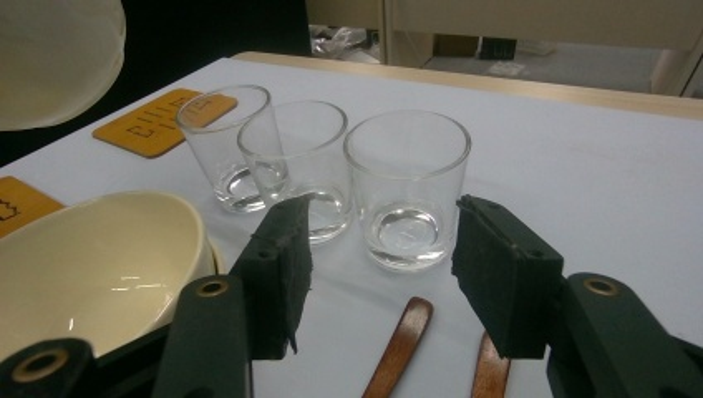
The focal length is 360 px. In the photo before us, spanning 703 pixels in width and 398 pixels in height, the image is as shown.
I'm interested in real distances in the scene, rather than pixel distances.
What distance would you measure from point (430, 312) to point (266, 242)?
0.523ft

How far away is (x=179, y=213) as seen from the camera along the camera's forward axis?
0.184 metres

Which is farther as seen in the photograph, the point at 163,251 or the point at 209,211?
the point at 209,211

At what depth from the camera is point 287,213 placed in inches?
3.69

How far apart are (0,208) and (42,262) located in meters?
0.232

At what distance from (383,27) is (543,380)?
1.798m

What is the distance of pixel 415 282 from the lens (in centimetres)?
23.6

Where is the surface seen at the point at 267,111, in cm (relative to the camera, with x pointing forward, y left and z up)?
(26.0, 6.1, 6.3)

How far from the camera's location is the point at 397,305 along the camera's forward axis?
22.4 centimetres

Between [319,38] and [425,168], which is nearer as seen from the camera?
[425,168]

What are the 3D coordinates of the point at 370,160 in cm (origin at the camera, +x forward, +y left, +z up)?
(24.8, -1.3, 2.7)

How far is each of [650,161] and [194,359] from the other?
1.226 ft

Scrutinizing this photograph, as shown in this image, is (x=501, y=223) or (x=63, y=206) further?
(x=63, y=206)

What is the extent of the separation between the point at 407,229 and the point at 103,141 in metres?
0.414

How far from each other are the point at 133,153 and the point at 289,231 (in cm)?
40.2

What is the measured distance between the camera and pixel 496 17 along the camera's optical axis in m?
1.476

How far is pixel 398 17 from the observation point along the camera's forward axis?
168.3 cm

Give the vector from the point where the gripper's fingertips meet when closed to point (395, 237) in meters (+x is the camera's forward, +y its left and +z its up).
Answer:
(0.107, -0.018, -0.017)

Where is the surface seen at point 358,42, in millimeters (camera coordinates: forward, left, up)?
(2422, -49, 1061)

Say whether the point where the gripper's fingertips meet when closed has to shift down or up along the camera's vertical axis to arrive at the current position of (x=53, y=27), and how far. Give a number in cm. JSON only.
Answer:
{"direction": "up", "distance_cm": 7.4}

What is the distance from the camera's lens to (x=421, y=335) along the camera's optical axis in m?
0.203

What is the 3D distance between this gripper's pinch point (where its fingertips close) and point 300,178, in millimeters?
121

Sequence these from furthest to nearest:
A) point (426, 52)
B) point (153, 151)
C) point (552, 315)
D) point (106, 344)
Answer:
point (426, 52) → point (153, 151) → point (106, 344) → point (552, 315)

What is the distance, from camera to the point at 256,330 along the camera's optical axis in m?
0.076

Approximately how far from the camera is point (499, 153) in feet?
1.084

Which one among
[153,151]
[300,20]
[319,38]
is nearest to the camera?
[153,151]

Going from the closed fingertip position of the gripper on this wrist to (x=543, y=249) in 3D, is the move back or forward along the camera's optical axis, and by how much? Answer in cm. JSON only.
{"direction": "back", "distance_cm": 4.1}
